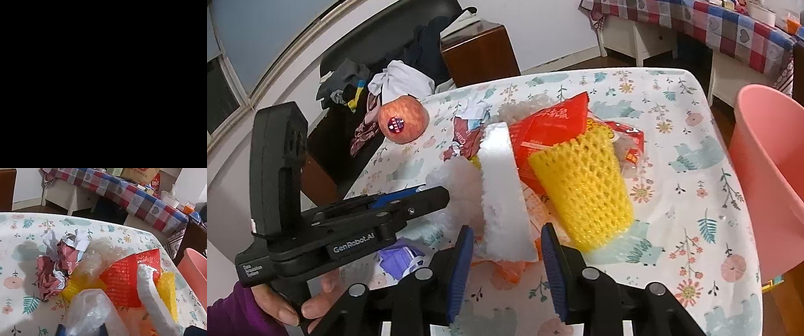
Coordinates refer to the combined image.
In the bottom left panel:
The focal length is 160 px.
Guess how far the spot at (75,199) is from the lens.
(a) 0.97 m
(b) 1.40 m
b
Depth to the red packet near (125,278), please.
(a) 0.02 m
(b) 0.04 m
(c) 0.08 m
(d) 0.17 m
d
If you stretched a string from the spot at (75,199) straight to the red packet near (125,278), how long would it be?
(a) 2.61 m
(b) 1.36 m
b
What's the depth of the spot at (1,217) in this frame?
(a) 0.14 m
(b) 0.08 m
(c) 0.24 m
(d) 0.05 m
c
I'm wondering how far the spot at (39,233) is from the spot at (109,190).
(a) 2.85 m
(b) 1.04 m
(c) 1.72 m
b
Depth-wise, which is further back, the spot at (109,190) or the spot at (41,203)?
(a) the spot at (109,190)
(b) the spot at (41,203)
b
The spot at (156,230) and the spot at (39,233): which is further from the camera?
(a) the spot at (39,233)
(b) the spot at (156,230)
b
